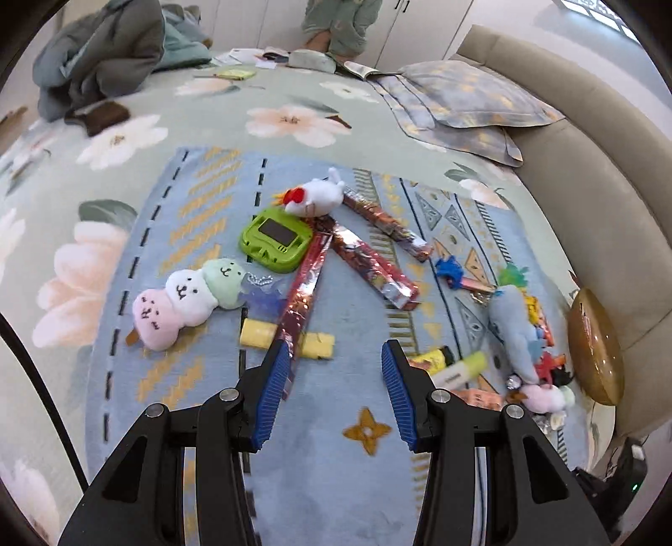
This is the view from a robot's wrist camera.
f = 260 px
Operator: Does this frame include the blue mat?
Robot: yes
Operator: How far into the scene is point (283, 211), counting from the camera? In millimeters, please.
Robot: 274
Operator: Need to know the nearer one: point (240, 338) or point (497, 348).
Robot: point (240, 338)
